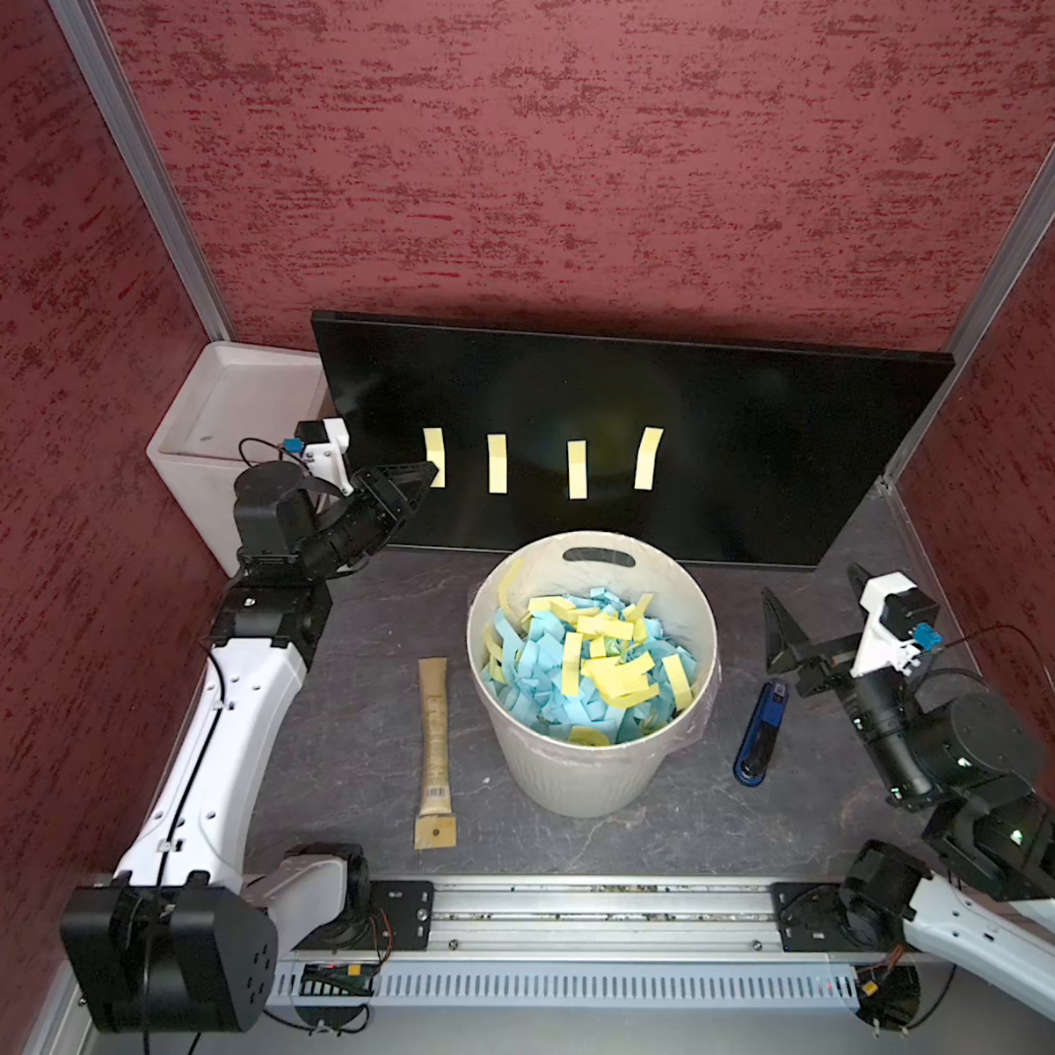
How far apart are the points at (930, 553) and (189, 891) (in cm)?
120.5
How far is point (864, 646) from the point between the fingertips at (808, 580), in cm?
11.1
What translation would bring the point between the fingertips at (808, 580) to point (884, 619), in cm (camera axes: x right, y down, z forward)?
1.5, 2.0, -11.9
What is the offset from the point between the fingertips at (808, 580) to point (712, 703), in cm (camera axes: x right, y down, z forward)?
-8.9, 12.7, 2.0
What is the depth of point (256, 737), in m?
0.47
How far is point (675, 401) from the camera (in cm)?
91.1
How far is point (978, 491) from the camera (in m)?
1.02
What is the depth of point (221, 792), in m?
0.43
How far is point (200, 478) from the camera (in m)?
0.88
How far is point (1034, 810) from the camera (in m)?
0.49
